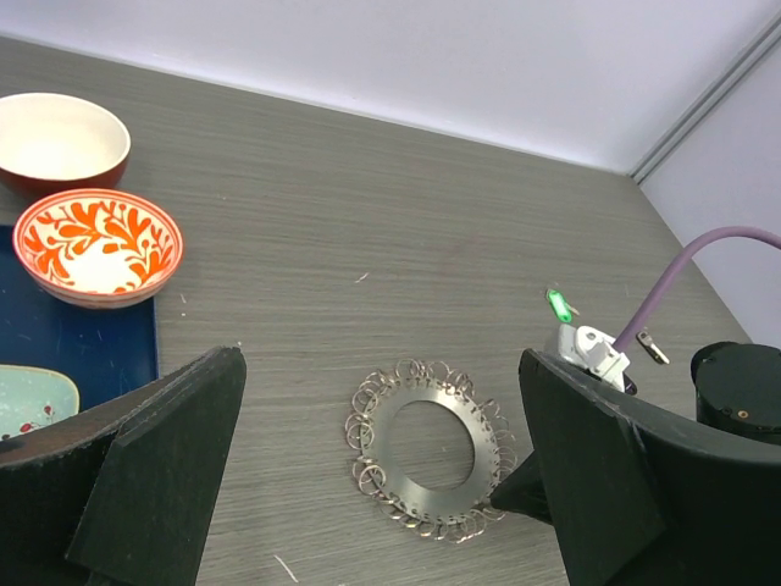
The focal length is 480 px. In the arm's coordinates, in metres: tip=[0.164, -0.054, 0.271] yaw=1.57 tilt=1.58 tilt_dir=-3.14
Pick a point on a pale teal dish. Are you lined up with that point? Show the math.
Pale teal dish: at (39, 397)
Where the gripper would land, going straight down: (251, 545)
Offset right in the image ≈ -0.158 m
Offset up in the image ≈ 0.073 m
Image right, in the arm's axes = (cos(yaw), sin(yaw)) = (cos(1.57), sin(1.57)) = (0.001, 1.000)
Image up, in the arm's axes = (-sin(yaw), cos(yaw)) = (-1.000, 0.001)
Move = offset right × image right + offset up × image up = -0.158 × (0.001, 1.000) + 0.073 × (-1.000, 0.001) = (-0.073, -0.158) m
Goal = tip + move = (0.164, -0.054) + (-0.073, -0.158) = (0.091, -0.212) m
Distance to move = √((-0.073)² + (-0.158)²) = 0.174 m
Lined up (within 0.02 m)? 0.174 ≥ 0.02, so no
